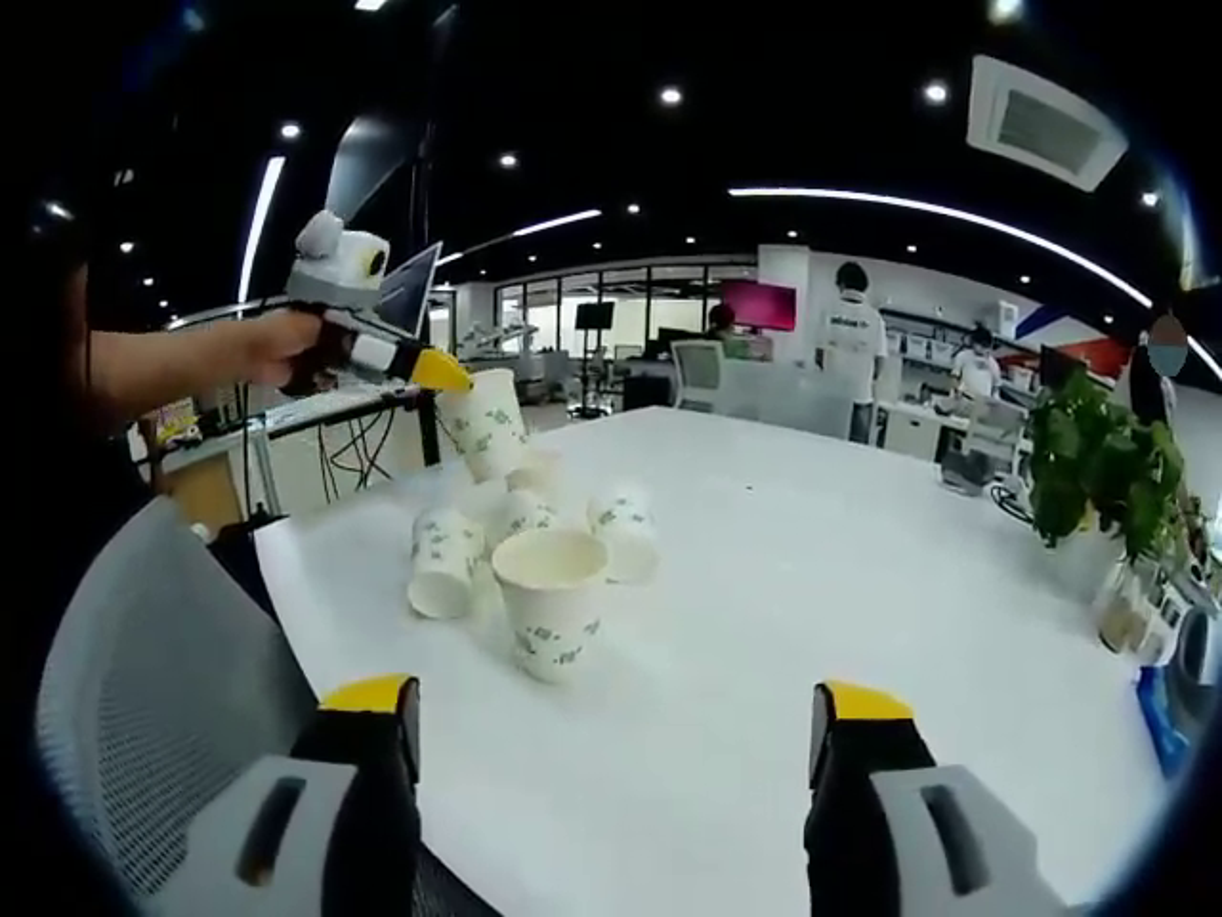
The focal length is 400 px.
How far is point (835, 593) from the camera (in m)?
0.344
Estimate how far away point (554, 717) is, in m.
0.222
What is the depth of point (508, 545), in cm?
24.6
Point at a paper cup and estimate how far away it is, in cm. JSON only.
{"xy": [482, 419], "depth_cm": 29.6}
